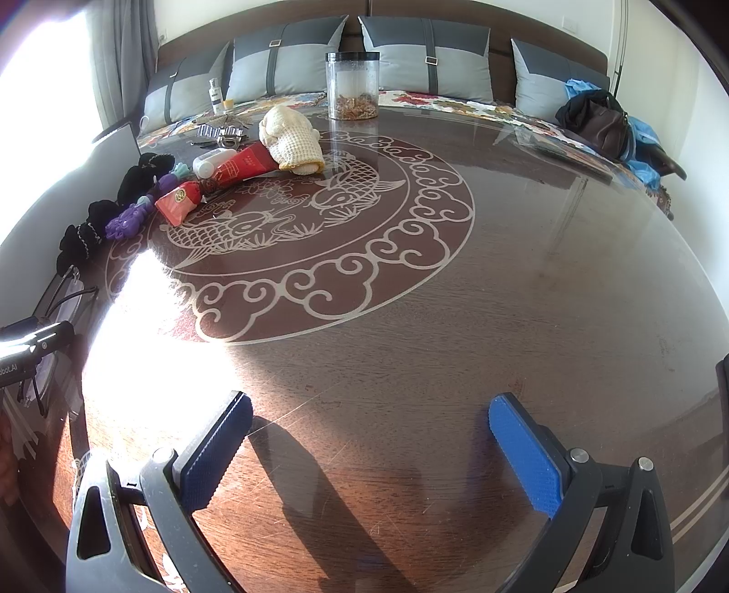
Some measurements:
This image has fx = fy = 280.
Operator: The point at (257, 211) is further than the point at (292, 484) by how much? (Unit: cm)
Robot: 10.8 centimetres
Operator: The point at (360, 252) is further than the point at (215, 461) by how much? (Unit: cm)
Robot: 9.6 centimetres
Operator: The point at (521, 119) is further than the point at (503, 435) by how much? (Unit: cm)
Robot: 66.0 centimetres
Operator: Where along the depth axis is the point at (457, 309), counting from the camera? (Unit: cm)
Robot: 14.4 centimetres
